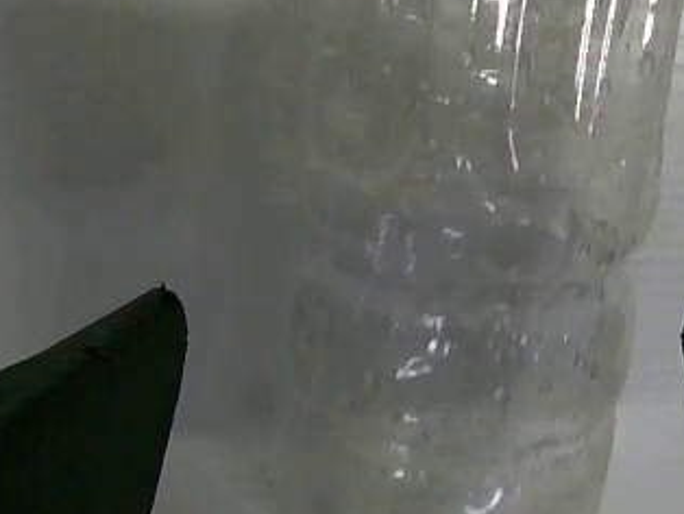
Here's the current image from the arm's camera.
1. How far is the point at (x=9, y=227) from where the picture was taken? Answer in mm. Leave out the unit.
182
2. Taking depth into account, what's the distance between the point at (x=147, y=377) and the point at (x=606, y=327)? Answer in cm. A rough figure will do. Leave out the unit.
10
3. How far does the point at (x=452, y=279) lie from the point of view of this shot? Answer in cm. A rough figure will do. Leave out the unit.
17
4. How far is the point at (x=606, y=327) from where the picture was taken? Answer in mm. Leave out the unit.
186
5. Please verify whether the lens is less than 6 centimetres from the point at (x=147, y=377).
No
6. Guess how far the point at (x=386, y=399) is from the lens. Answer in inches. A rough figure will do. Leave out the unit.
7
